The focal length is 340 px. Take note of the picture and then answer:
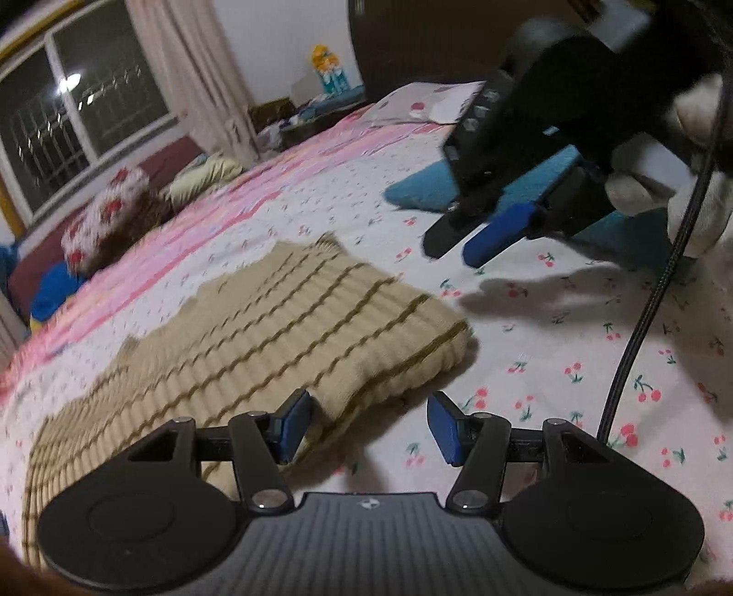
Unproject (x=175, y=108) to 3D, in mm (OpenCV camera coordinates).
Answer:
(-1174, -1264, 1524)

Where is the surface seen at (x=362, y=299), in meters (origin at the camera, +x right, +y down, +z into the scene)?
(-0.005, -0.012, 0.213)

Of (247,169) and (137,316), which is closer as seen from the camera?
(137,316)

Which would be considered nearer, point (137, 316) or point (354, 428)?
point (354, 428)

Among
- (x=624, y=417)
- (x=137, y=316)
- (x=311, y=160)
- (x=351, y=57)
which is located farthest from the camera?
(x=351, y=57)

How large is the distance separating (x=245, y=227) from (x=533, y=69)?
1.718 feet

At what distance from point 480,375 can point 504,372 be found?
14 mm

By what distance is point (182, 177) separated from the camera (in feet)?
4.509

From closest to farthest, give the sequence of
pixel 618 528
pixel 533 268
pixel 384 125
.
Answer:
pixel 618 528, pixel 533 268, pixel 384 125

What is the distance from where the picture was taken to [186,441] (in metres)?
0.079

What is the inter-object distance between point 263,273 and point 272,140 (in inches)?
71.73

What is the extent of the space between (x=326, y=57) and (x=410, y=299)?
75.01 inches

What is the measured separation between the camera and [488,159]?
11.9 centimetres

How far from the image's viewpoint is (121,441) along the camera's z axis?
16.9 cm

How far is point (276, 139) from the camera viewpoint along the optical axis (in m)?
1.742

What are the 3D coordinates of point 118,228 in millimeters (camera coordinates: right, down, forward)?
(-1171, -424, 1238)

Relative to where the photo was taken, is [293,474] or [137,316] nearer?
[293,474]

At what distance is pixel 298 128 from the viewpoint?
151.8 cm

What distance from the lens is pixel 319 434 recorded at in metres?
0.156

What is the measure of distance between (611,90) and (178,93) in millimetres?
2253

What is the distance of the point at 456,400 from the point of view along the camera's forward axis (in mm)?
177

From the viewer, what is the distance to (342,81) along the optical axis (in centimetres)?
154.9

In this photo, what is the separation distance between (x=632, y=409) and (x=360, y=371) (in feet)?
0.465
